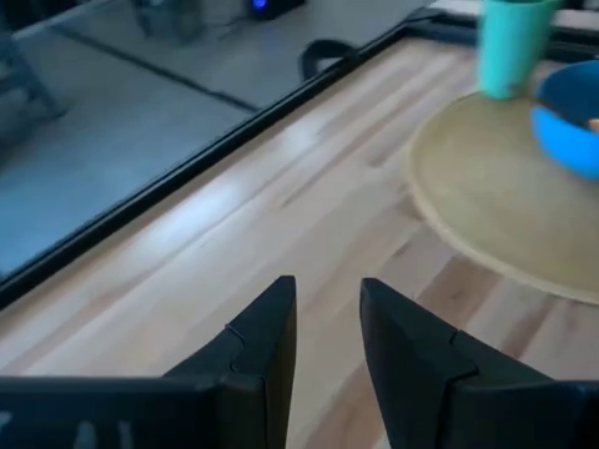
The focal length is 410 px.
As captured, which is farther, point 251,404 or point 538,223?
point 538,223

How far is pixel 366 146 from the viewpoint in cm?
51.8

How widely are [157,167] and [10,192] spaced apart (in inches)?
34.54

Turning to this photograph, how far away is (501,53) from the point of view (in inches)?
19.39

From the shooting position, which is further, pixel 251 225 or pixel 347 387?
pixel 251 225

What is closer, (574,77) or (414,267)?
(414,267)

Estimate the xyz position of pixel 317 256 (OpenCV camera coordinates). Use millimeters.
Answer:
(18, 31, 401)

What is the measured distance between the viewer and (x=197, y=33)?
3.72 metres

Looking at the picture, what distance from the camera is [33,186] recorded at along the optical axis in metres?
2.29

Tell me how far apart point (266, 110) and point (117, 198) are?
1.73m

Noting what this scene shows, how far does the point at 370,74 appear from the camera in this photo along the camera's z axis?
65.5cm

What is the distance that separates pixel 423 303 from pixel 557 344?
100 mm

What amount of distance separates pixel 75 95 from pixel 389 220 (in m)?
3.42

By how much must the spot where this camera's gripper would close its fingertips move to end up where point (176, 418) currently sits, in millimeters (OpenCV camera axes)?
(-20, -3, -75)

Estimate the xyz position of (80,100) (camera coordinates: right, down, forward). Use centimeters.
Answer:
(-165.5, -93.8, 303.1)

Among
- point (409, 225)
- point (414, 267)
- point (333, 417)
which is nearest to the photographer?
point (333, 417)

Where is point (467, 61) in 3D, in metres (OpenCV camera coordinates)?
(0.264, -0.256, 0.636)

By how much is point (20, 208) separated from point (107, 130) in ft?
2.48

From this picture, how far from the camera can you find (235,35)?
11.534 feet

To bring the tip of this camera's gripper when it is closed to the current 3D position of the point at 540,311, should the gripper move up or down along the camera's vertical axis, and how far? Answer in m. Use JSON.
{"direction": "down", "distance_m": 0.049}

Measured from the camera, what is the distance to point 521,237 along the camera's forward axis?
1.228 ft

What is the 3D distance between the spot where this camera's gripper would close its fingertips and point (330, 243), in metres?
0.30

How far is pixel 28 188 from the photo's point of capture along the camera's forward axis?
2275mm

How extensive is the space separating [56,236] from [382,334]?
219.8 cm

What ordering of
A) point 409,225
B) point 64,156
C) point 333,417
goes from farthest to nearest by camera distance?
1. point 64,156
2. point 409,225
3. point 333,417

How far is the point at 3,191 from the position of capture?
2296mm

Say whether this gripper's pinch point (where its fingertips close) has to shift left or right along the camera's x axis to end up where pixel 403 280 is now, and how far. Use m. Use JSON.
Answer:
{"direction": "right", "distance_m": 0.084}
